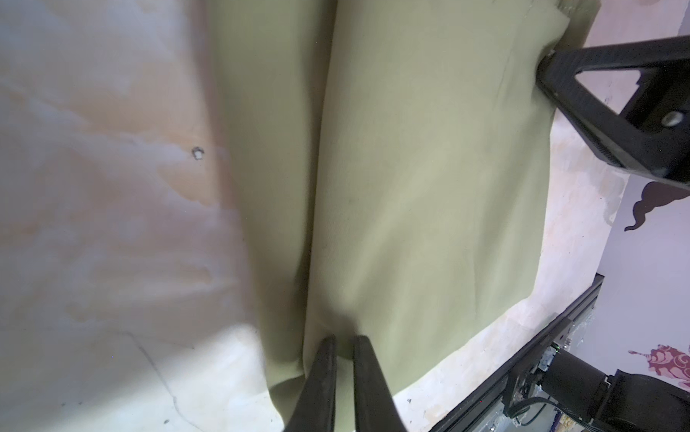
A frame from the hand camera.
* **the spot at 390,194 camera range:** 9.6 centimeters
* **the spot at 217,152 depth estimate:** 8.0 centimeters
* **measured depth of the spot at 315,247:** 9.3 centimeters
